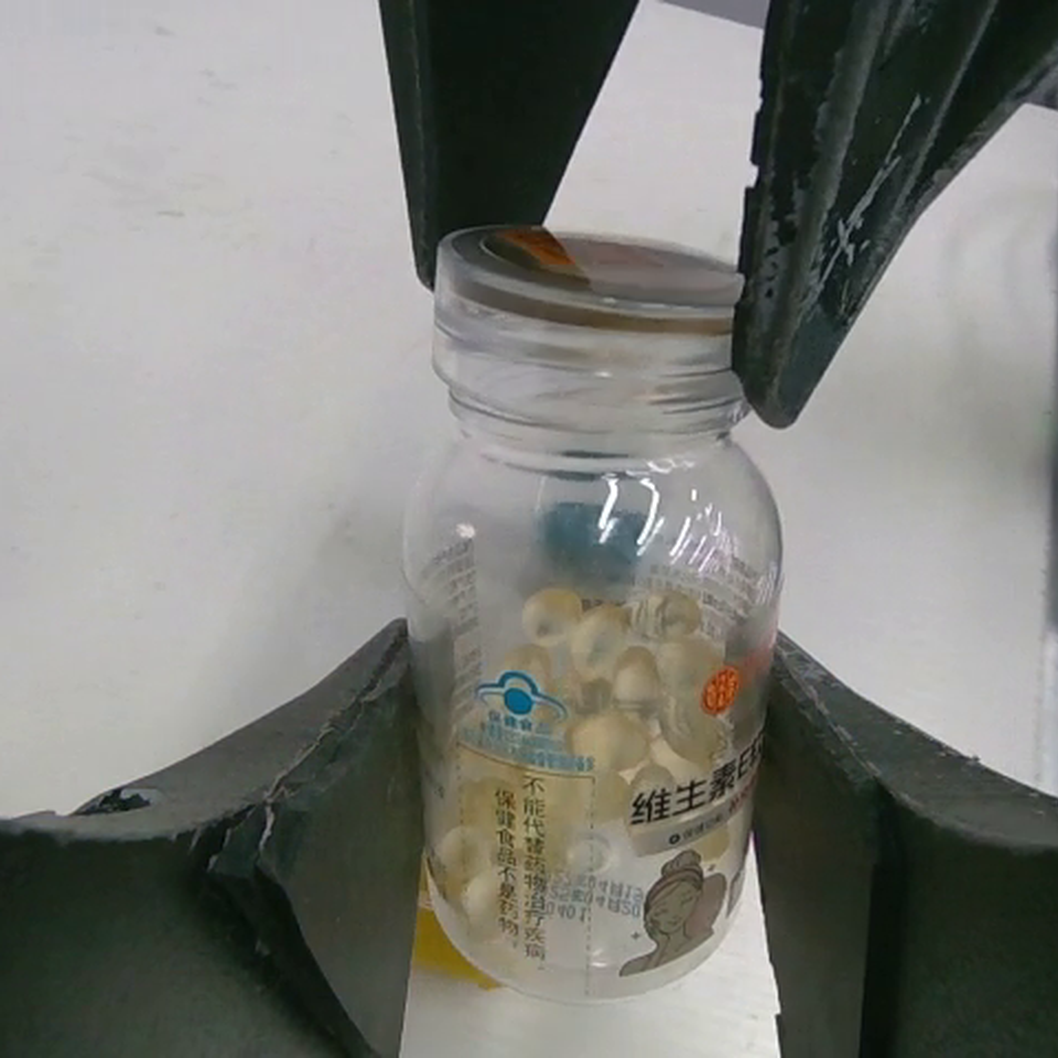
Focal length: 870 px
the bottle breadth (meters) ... 0.046
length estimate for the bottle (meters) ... 0.101
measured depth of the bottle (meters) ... 0.093
